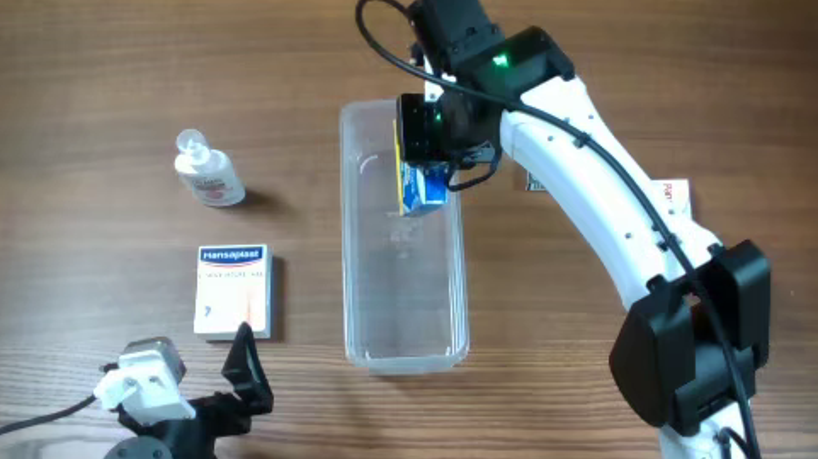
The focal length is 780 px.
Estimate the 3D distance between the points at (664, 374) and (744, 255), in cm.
9.1
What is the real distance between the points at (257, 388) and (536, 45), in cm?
38.3
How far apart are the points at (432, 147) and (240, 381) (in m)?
0.284
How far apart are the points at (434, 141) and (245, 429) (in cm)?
32.3
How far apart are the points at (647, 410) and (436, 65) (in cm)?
33.5
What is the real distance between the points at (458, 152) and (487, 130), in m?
0.132
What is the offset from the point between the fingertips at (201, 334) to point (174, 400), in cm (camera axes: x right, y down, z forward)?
-0.5, 5.6, -6.9
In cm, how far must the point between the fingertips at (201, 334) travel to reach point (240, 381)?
9.5
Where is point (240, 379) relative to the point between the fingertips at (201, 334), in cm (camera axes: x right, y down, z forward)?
5.5, 3.8, -7.0
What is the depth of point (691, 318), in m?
0.484
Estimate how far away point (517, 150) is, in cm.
58.4
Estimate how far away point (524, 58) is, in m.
0.577
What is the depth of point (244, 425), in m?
0.716
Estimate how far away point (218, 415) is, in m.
0.698
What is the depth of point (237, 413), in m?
0.705
